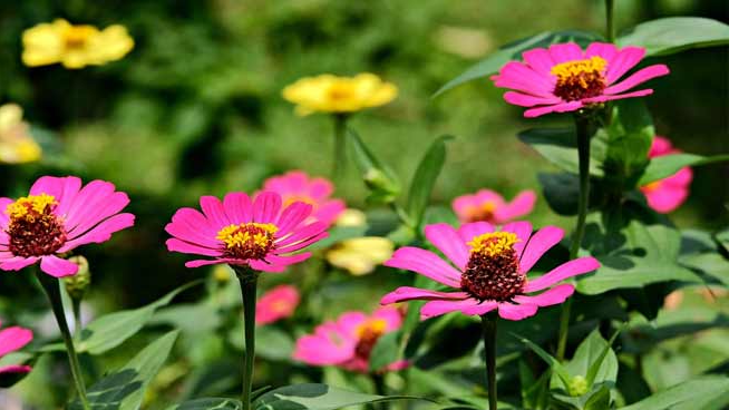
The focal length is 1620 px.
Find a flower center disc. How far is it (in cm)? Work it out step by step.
Pixel: (580, 78)
Edge pixels: (555, 85), (604, 69)
Size in pixels = sqrt((604 - 555)^2 + (85 - 69)^2) = 52 px
Real size ≈ 1.6 cm
Distance from the camera = focal length * real size / size in pixels = 1620 * 1.6 / 52 = 49.8 cm
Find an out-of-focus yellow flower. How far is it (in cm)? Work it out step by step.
Pixel: (339, 94)
Edge pixels: (283, 96), (397, 90)
Size in pixels = sqrt((397 - 283)^2 + (96 - 90)^2) = 114 px
Real size ≈ 5.8 cm
Distance from the camera = focal length * real size / size in pixels = 1620 * 5.8 / 114 = 82.4 cm
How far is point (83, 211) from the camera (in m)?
0.478
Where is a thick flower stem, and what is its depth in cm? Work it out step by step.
Pixel: (582, 216)
Edge pixels: (562, 357), (586, 116)
Size in pixels = sqrt((586 - 562)^2 + (357 - 116)^2) = 242 px
Real size ≈ 7.3 cm
Distance from the camera = focal length * real size / size in pixels = 1620 * 7.3 / 242 = 48.9 cm
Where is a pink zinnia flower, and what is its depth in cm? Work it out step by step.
Pixel: (487, 271)
Edge pixels: (387, 264), (596, 266)
Size in pixels = sqrt((596 - 387)^2 + (266 - 264)^2) = 209 px
Real size ≈ 6.1 cm
Distance from the camera = focal length * real size / size in pixels = 1620 * 6.1 / 209 = 47.3 cm
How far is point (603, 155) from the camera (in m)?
0.545
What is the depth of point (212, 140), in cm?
108.1
